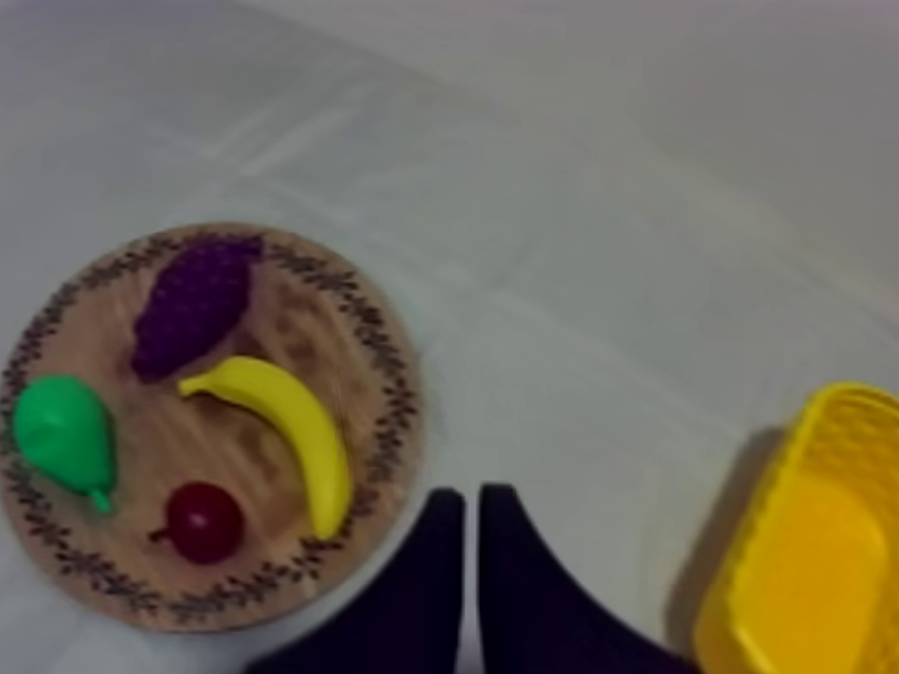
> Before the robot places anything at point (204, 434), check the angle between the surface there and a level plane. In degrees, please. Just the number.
1
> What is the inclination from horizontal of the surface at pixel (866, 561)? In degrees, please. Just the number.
4
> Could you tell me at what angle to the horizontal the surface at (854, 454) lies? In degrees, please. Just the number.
83
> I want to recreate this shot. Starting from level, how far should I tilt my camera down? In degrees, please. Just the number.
57
